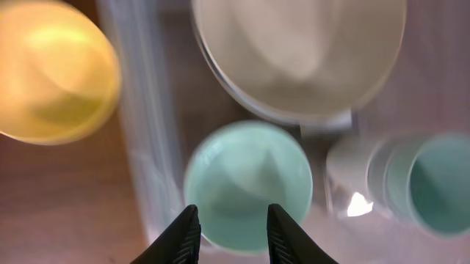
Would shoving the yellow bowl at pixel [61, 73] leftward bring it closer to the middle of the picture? no
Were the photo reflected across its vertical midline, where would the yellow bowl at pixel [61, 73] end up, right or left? right
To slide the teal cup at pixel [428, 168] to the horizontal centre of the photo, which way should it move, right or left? left
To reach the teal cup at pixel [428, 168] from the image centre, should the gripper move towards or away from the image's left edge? away from
